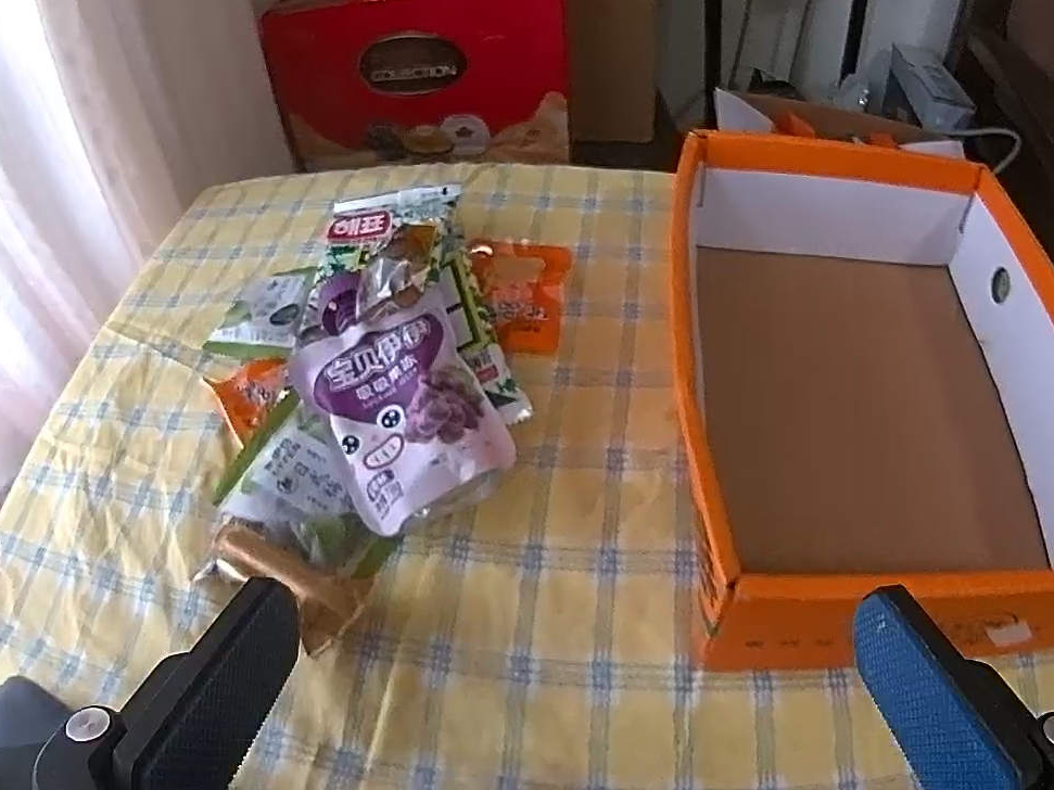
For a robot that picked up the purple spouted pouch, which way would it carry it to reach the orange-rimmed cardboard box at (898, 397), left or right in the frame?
right
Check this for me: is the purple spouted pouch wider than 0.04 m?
yes
